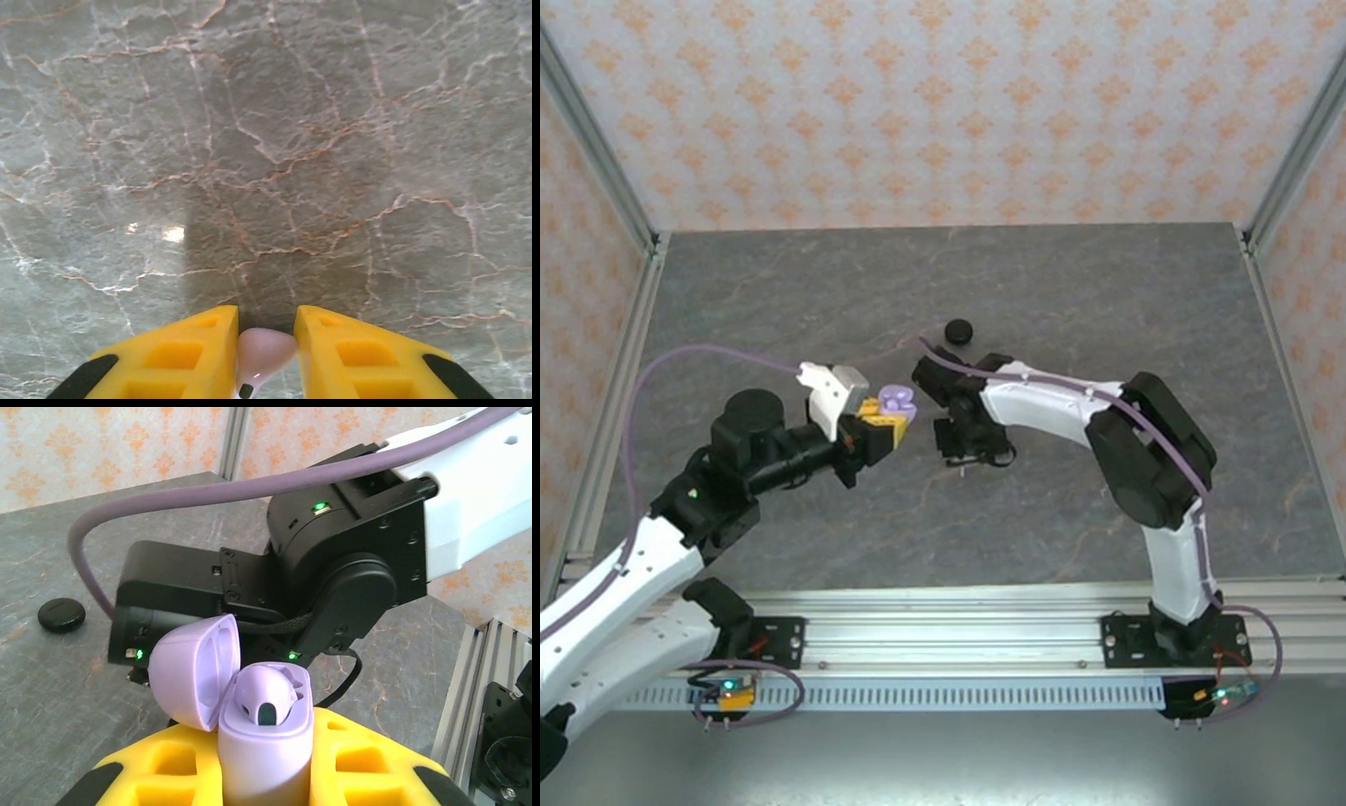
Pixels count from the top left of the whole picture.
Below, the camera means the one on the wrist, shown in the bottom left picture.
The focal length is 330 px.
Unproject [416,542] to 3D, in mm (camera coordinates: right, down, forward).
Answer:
(66, -28, 139)

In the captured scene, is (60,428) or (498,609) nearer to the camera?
(60,428)

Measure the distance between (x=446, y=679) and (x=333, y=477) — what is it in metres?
0.480

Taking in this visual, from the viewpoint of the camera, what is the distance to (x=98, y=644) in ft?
1.263

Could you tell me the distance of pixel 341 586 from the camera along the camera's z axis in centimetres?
13.3

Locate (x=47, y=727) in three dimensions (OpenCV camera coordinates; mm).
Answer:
(-201, 114, 304)

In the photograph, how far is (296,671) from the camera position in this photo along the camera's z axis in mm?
90

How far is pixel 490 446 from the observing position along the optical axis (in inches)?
5.31

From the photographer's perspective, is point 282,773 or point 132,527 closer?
point 282,773

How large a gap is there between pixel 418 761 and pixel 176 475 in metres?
0.826

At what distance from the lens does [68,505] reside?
58.1 cm

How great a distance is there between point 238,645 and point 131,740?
10.68 inches

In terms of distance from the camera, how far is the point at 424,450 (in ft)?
0.418

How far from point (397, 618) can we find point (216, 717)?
1.869 feet

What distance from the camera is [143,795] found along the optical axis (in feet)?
0.185

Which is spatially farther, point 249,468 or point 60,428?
point 249,468

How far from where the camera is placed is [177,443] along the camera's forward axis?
72.8cm

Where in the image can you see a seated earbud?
(265, 698)

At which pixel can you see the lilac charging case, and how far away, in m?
[265,756], 0.060 m
